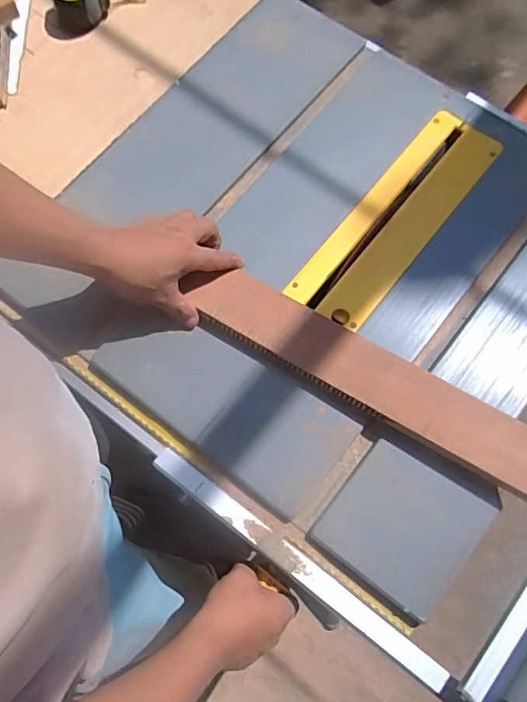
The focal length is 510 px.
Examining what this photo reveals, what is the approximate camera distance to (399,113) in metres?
0.704

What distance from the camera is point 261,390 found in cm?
54.7

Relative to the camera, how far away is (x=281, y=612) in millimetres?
487

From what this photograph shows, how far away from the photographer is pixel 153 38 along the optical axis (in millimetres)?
744

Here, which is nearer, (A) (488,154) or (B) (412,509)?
(B) (412,509)

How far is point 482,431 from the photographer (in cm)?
51.1

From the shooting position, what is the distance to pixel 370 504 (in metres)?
0.514

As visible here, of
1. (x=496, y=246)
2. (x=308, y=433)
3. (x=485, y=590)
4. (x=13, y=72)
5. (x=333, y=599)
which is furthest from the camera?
(x=485, y=590)

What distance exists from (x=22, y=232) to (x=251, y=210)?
0.955 ft

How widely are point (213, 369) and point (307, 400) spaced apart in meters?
0.108

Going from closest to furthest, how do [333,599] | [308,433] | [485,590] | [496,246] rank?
[333,599] → [308,433] → [496,246] → [485,590]

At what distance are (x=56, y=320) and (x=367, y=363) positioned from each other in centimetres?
34.6

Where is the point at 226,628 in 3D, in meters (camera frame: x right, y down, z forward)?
(-0.034, 0.256, 0.436)

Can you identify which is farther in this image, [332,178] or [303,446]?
[332,178]

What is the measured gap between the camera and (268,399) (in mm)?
543

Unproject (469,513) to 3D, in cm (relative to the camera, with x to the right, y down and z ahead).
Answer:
(20.6, 16.5, 50.5)

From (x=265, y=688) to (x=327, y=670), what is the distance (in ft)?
0.538

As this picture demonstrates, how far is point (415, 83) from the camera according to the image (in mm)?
723

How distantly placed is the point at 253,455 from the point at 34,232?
289mm

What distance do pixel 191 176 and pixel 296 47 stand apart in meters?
0.243

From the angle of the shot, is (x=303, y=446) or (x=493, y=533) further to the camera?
(x=493, y=533)

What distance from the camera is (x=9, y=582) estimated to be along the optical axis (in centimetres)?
24.2

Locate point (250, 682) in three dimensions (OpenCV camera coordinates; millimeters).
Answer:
(-29, 778, 1094)
